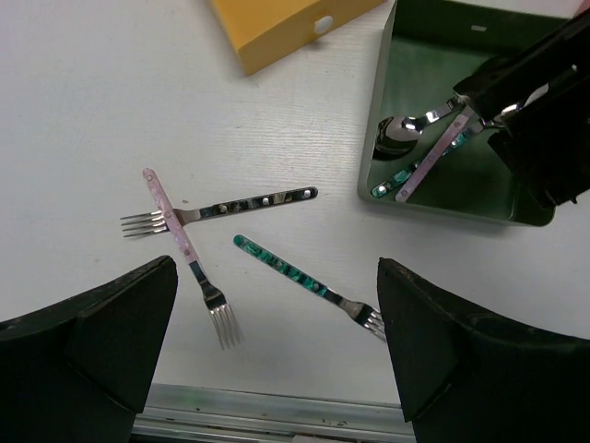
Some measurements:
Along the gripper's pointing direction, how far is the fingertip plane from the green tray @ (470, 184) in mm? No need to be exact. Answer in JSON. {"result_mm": 208}
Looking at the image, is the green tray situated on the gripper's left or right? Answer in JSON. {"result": "right"}
